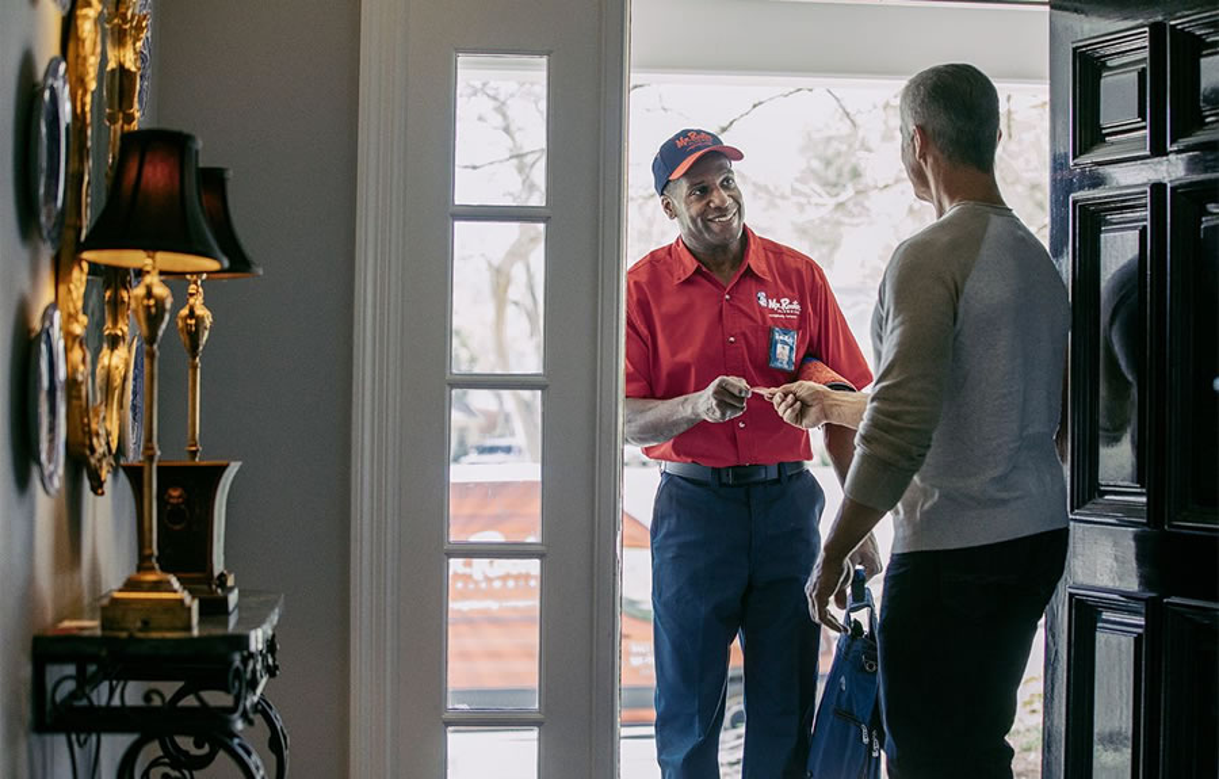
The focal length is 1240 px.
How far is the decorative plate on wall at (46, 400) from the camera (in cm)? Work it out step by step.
Edges: (50, 303), (49, 496)
Real span ≈ 32.8 cm
Span in the image = sqrt((50 - 49)^2 + (496 - 303)^2) = 193 px
Depth = focal length * real span / span in the image = 1240 * 32.8 / 193 = 210.7 cm
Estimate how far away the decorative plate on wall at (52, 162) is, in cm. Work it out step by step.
Edges: (56, 56), (44, 243)
Real span ≈ 32.1 cm
Span in the image = sqrt((56 - 44)^2 + (243 - 56)^2) = 187 px
Depth = focal length * real span / span in the image = 1240 * 32.1 / 187 = 212.9 cm
